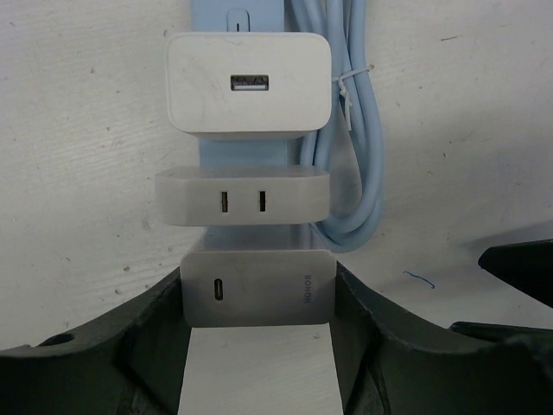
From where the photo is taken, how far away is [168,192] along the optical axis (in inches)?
4.39

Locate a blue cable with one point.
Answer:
[371,138]

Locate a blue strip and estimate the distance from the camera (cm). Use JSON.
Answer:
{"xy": [246, 153], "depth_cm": 16.3}

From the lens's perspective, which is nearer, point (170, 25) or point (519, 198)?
point (170, 25)

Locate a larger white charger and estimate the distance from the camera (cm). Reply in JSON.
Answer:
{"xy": [249, 84], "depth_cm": 10.9}

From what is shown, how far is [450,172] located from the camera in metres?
0.203

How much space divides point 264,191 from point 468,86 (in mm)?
157

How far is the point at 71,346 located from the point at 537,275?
20.2 centimetres

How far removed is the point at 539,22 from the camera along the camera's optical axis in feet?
0.636

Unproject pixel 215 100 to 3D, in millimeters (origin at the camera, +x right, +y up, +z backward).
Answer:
(-22, 35, -109)

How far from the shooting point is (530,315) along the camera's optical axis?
0.727 feet

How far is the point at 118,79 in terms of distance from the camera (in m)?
0.181

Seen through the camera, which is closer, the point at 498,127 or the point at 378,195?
the point at 378,195

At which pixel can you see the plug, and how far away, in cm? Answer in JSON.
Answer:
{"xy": [259, 288], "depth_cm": 11.7}

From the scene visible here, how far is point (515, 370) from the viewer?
0.036m

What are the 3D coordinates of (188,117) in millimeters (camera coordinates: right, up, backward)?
(-30, 30, -109)

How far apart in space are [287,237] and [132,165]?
10.9cm

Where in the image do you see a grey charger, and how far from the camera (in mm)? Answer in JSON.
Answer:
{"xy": [243, 197], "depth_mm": 112}

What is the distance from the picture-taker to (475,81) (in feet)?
0.642

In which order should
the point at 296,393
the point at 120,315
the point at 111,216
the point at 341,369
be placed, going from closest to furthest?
the point at 120,315 → the point at 341,369 → the point at 111,216 → the point at 296,393

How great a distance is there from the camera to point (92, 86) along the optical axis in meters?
0.180

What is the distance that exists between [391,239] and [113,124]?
0.174m
